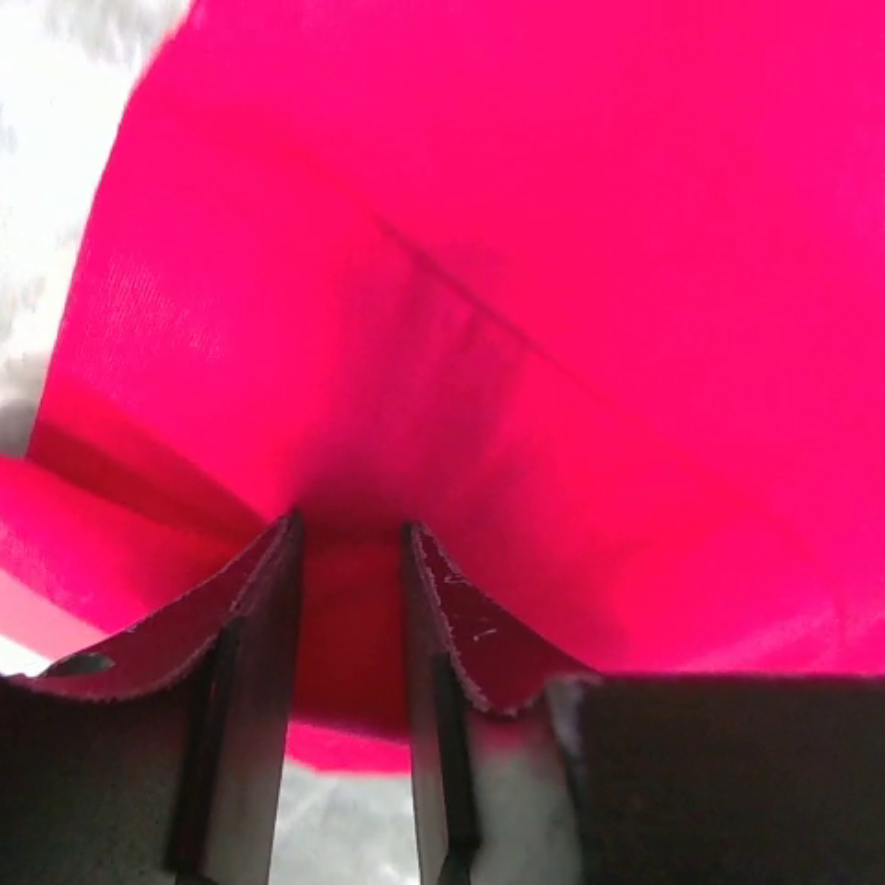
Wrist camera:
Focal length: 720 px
[request] Relative to the hand, does the salmon-pink garment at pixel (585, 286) fall on the left or right?
[reply] Right
[request] fingertips to the salmon-pink garment, forward component along the gripper's pointing direction only in cm?
[reply] 3 centimetres
